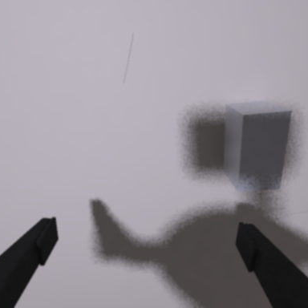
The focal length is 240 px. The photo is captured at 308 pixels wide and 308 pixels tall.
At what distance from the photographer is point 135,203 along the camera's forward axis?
159 mm

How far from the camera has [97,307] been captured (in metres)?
0.199

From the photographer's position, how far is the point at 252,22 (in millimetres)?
119

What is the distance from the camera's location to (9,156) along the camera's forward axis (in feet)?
0.468

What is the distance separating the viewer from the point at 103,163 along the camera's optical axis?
0.147m

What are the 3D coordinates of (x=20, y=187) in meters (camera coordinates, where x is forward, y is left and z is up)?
(0.151, 0.088, -0.022)

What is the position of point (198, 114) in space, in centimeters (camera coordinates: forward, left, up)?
(13.7, -2.6, 2.3)

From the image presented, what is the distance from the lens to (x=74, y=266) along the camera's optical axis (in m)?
0.180

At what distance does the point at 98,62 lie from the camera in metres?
0.124

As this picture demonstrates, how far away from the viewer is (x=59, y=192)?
154mm

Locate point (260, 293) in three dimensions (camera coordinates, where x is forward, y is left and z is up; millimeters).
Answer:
(198, -89, -116)

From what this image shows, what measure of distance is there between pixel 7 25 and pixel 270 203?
7.40 inches

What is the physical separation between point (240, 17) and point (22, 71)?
116mm

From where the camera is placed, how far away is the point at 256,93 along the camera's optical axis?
0.133 m
